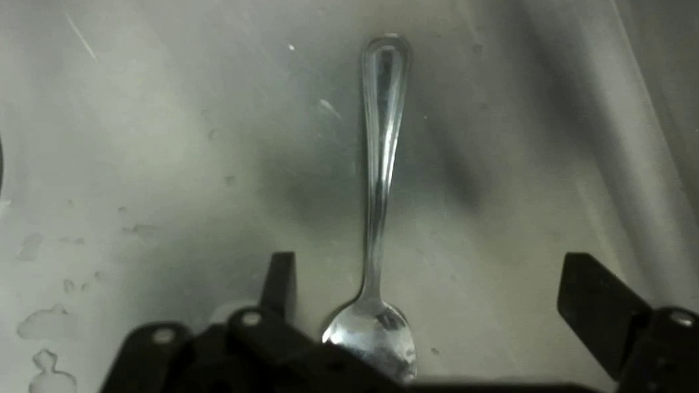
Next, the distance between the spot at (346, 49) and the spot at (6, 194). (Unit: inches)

6.0

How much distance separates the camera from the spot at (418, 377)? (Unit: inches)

9.0

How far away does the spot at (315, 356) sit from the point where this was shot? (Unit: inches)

3.6

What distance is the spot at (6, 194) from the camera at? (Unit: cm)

20.0

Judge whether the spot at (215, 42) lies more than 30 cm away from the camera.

No.

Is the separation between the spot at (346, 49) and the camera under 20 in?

Yes.

